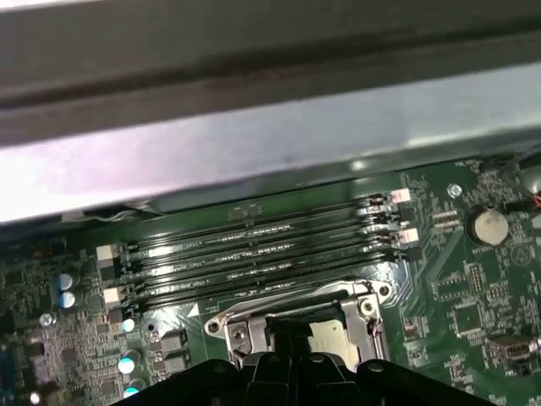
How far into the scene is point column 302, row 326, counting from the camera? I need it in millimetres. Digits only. 154
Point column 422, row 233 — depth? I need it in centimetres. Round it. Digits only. 19
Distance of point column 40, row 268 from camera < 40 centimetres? yes
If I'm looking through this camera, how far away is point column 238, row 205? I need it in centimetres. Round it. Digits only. 18
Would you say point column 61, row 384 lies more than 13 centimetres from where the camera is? yes
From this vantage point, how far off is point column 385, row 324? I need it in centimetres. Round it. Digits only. 19
